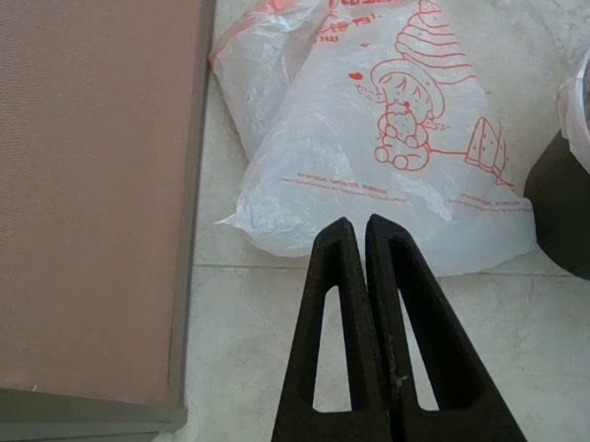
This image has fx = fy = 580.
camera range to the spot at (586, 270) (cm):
66.9
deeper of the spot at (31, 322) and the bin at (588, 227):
bin at (588, 227)
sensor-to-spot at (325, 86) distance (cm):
64.3
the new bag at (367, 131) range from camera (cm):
62.4
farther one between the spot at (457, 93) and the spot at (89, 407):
spot at (457, 93)
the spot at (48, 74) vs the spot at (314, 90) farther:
spot at (314, 90)
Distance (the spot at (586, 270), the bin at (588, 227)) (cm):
9.5
